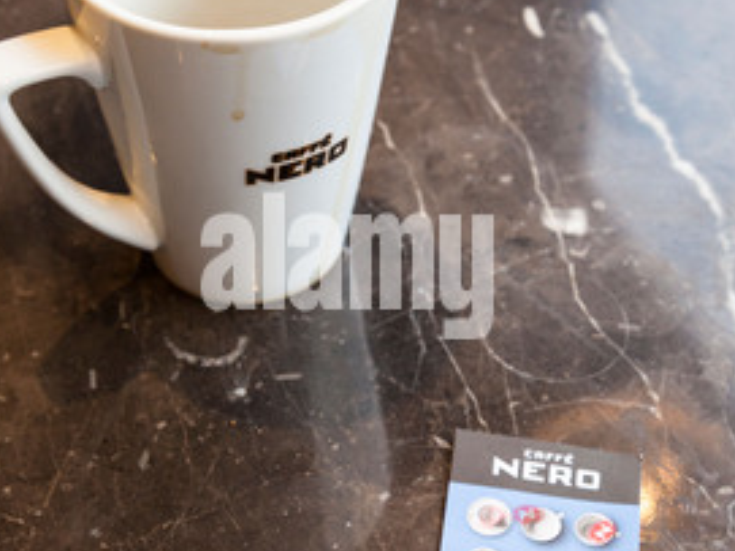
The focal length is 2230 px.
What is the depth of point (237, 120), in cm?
58.1
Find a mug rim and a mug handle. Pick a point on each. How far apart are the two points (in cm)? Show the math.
Mug rim: pixel (253, 31), depth ≈ 55.9 cm
Mug handle: pixel (44, 172), depth ≈ 61.3 cm
Offset across the image ≈ 6.8 cm
Depth offset = 61.3 − 55.9 = 5.4 cm
Distance = √(offset across the image² + depth offset²) = √(6.8² + 5.4²) = 8.7 cm
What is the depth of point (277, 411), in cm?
62.5
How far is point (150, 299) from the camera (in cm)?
65.1
